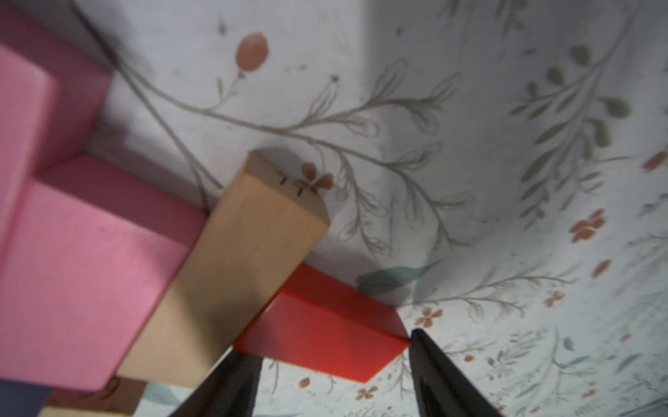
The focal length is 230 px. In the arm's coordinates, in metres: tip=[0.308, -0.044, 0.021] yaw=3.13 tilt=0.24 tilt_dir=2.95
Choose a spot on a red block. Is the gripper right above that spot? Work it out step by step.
Red block: pixel (325, 335)
Going straight down, the gripper lands at: (334, 340)
Offset right in the picture ≈ -0.005 m
Offset up in the picture ≈ 0.019 m
Picture right, in the arm's axes = (cos(yaw), sin(yaw)) = (cos(3.13), sin(3.13)) = (-1.000, 0.012)
Picture up, in the arm's axes = (-sin(yaw), cos(yaw)) = (-0.012, -1.000)
Move = offset right * picture right + offset up * picture up = -0.005 * (-1.000, 0.012) + 0.019 * (-0.012, -1.000) = (0.005, -0.019) m
Goal = tip + move = (0.308, -0.044) + (0.005, -0.019) = (0.313, -0.063) m
Length of the move = sqrt(0.005^2 + (-0.019)^2) = 0.01965 m
Lined up (within 0.02 m)? 0.01965 < 0.02, so yes
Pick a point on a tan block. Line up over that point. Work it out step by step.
Tan block: pixel (245, 259)
Going straight down, the gripper lands at: (334, 340)
Offset right in the picture ≈ -0.025 m
Offset up in the picture ≈ 0.052 m
Picture right, in the arm's axes = (cos(yaw), sin(yaw)) = (cos(3.13), sin(3.13)) = (-1.000, 0.012)
Picture up, in the arm's axes = (-sin(yaw), cos(yaw)) = (-0.012, -1.000)
Move = offset right * picture right + offset up * picture up = -0.025 * (-1.000, 0.012) + 0.052 * (-0.012, -1.000) = (0.024, -0.052) m
Goal = tip + move = (0.308, -0.044) + (0.024, -0.052) = (0.332, -0.096) m
Length of the move = sqrt(0.024^2 + (-0.052)^2) = 0.057 m
Lined up to begin with (within 0.02 m)? 0.057 >= 0.02, so no
